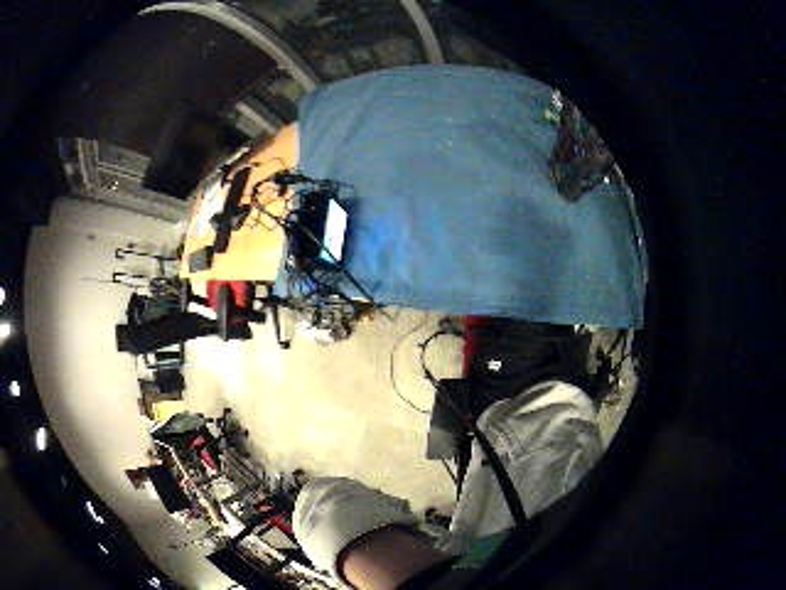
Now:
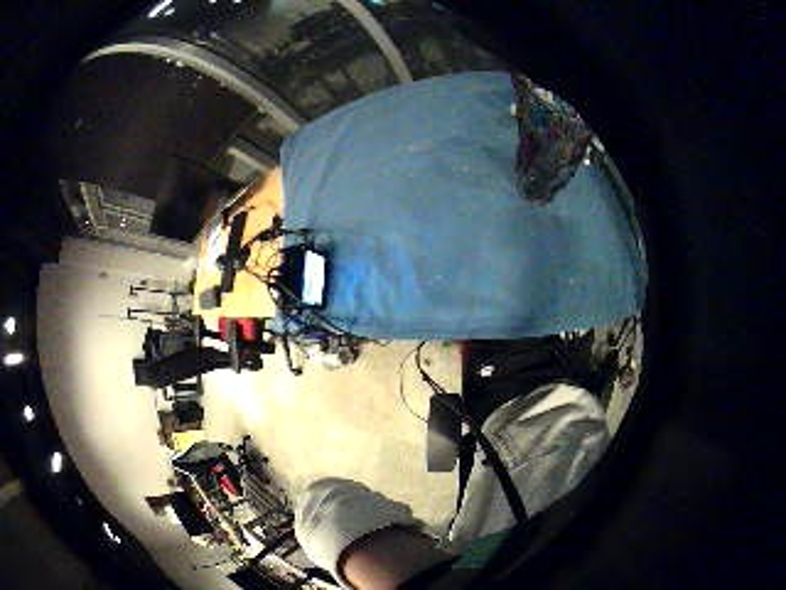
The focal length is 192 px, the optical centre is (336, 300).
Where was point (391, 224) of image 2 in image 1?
[425, 189]
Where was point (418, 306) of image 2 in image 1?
[450, 276]
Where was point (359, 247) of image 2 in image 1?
[388, 206]
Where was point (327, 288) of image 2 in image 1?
[347, 248]
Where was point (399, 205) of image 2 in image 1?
[434, 170]
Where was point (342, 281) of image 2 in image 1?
[364, 241]
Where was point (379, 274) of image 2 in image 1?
[410, 236]
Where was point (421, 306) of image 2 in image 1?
[452, 276]
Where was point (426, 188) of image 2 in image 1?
[463, 159]
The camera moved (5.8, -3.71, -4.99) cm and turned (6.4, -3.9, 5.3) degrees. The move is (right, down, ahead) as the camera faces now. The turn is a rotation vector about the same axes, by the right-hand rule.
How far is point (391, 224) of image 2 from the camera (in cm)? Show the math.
Match in image 1: (425, 189)
Lens distortion: too large to triangulate
Depth ≈ 37.6 cm
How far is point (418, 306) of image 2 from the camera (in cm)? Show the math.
Match in image 1: (450, 276)
Lens distortion: too large to triangulate
Depth ≈ 33.2 cm
